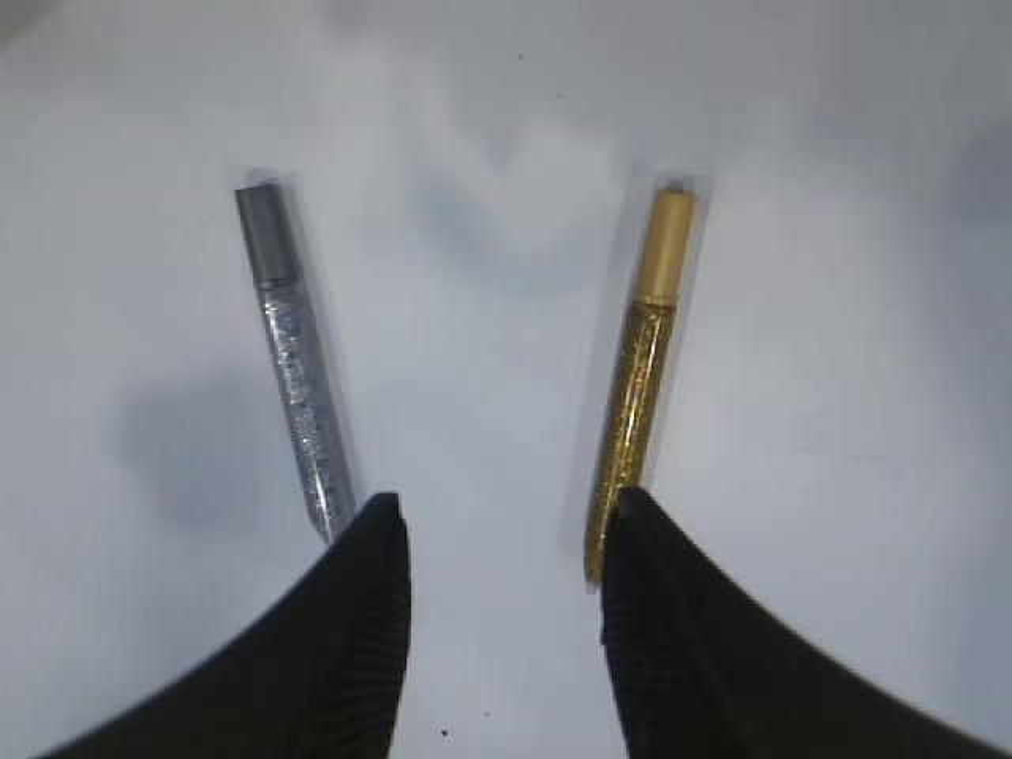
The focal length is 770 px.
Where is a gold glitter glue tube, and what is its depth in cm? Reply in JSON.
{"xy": [649, 324], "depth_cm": 22.8}
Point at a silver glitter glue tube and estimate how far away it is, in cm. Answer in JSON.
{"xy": [296, 356], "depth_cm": 25.8}
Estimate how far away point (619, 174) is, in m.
0.230
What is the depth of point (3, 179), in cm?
28.1
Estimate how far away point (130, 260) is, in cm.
27.7
